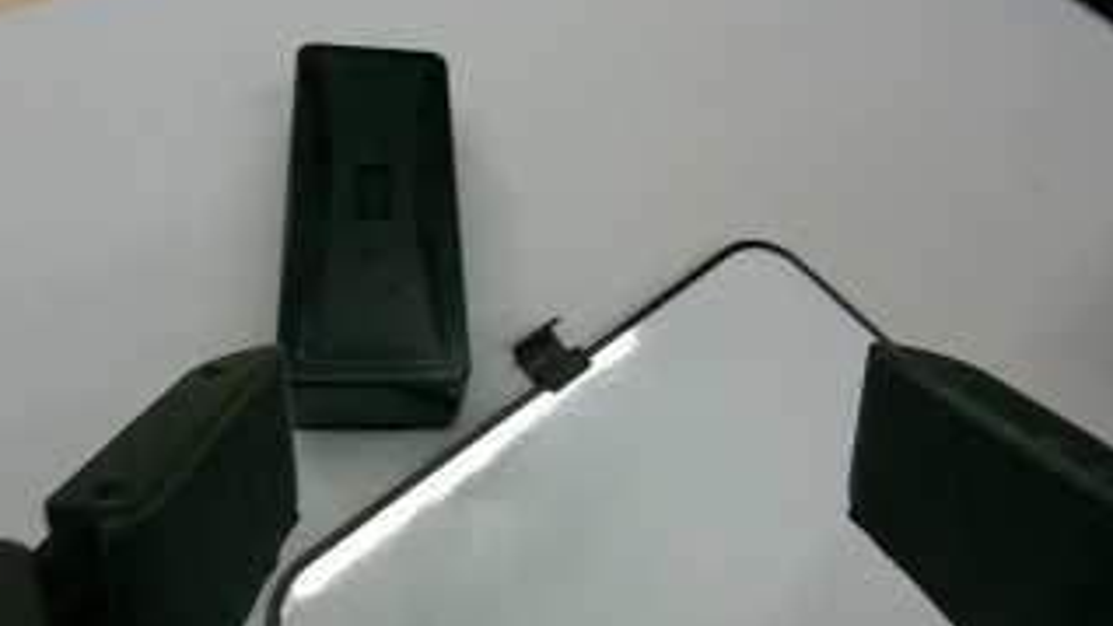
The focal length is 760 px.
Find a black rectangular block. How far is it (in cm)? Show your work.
Position in the image: (369, 229)
Opposite edges: (285, 237), (456, 237)
Span in pixels = 456 - 285 = 171 px
Physical span ≈ 4.7 cm
Depth = focal length · physical span / span in pixels = 760 · 4.7 / 171 = 20.9 cm
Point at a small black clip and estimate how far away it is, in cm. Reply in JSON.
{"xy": [551, 351], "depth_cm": 23.0}
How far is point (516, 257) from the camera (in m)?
0.251
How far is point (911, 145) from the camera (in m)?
0.322
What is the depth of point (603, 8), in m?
0.331
